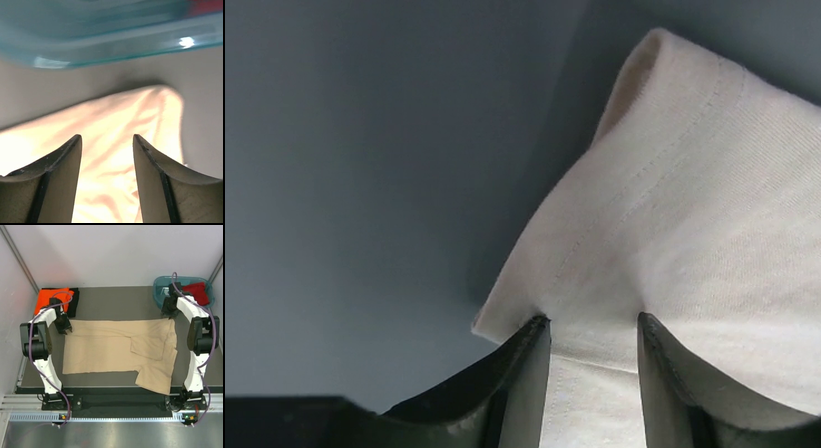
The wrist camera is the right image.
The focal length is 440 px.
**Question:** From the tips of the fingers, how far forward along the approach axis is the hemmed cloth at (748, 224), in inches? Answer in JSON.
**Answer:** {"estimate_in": 0.7}

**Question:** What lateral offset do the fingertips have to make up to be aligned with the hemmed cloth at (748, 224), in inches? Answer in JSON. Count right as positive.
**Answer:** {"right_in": 1.9}

